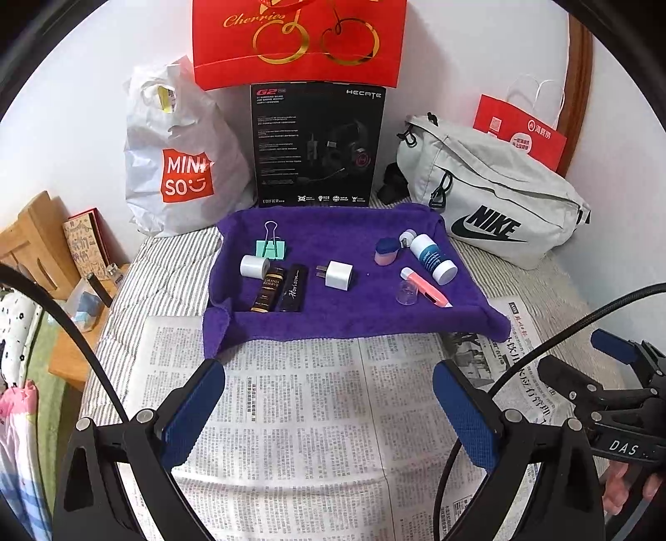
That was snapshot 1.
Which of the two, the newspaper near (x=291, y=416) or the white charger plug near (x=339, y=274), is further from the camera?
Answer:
the white charger plug
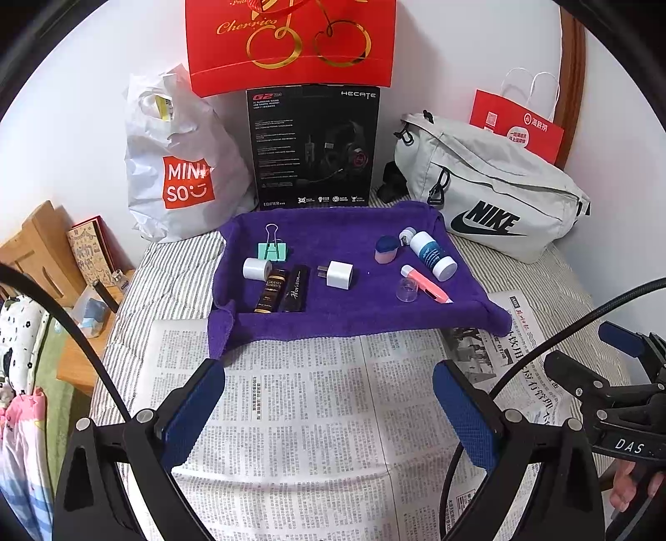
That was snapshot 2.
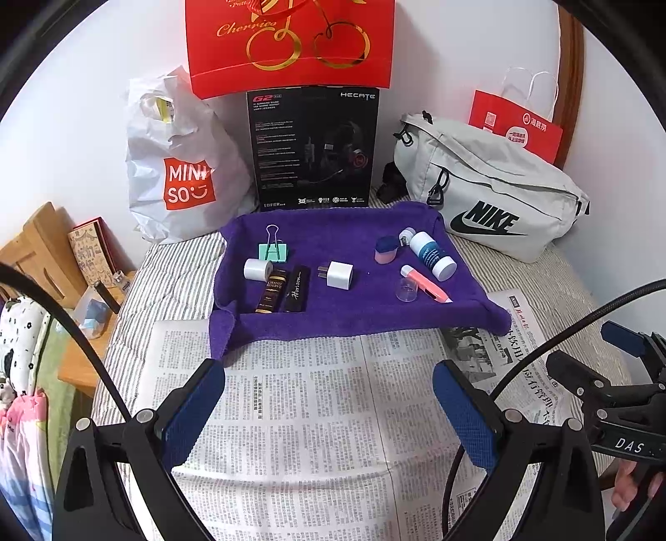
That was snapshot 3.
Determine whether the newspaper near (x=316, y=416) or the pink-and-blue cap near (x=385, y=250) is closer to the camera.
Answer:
the newspaper
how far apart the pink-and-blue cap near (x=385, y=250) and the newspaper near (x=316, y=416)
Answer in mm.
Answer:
229 millimeters
